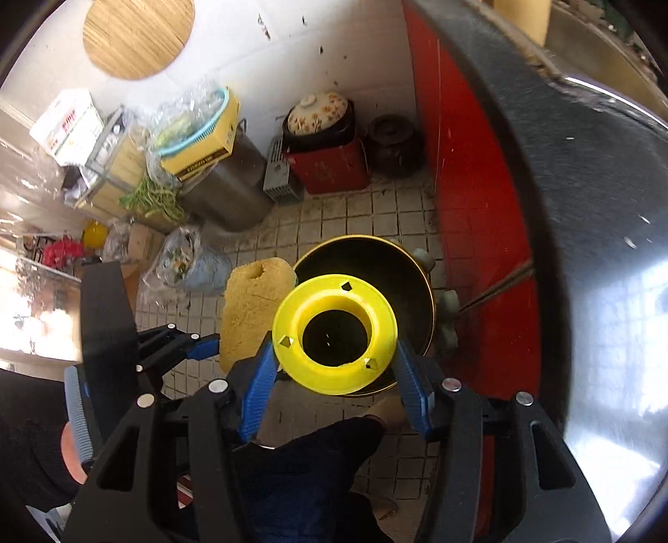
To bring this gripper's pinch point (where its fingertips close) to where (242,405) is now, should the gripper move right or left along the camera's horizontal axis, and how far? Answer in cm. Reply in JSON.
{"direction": "left", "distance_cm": 3.0}

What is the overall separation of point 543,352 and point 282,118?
3.658 ft

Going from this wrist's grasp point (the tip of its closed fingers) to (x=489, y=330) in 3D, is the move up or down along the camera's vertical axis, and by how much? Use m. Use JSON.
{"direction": "down", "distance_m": 0.039}

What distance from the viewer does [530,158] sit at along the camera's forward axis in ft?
0.307

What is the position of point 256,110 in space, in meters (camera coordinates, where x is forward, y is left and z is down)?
(0.862, 0.323, -0.667)

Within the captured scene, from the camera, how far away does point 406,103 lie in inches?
31.41

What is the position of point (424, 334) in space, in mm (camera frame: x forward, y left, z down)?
(353, -129, 88)

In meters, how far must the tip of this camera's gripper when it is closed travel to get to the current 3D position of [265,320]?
0.087

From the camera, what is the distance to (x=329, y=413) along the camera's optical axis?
81.5 centimetres

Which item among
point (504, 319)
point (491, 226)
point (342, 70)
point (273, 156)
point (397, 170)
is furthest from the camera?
point (273, 156)

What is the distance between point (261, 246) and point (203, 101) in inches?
25.19

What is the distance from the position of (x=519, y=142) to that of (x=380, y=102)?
3.045 feet

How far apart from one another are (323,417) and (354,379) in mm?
853

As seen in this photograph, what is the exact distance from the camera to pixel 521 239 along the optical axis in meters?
0.182

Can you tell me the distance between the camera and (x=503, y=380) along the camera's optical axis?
224 millimetres

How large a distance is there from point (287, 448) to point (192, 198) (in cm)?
84.2

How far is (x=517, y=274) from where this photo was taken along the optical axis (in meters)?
0.198

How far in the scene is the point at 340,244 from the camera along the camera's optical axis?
41.4 cm

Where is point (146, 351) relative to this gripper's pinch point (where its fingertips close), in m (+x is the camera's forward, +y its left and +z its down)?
(0.028, 0.153, 0.026)

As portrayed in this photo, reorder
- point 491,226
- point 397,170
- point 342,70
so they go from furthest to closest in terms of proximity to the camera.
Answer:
1. point 397,170
2. point 342,70
3. point 491,226

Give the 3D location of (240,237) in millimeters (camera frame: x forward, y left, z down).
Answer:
(1109, 436, -167)

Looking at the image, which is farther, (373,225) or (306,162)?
(373,225)

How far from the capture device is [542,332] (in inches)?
3.68

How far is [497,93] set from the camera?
0.351 ft

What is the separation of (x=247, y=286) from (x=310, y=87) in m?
0.888

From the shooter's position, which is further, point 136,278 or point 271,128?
point 136,278
